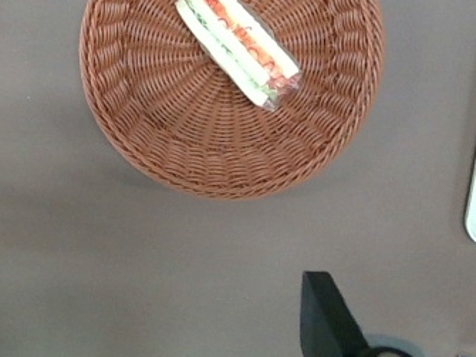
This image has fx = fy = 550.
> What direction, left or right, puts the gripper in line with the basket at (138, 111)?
left
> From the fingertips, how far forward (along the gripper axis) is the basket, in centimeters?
~42.1 cm
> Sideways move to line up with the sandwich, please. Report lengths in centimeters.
right 6.1 cm
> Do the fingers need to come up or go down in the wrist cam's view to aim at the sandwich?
up
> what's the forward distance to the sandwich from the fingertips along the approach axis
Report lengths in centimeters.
~33.4 cm
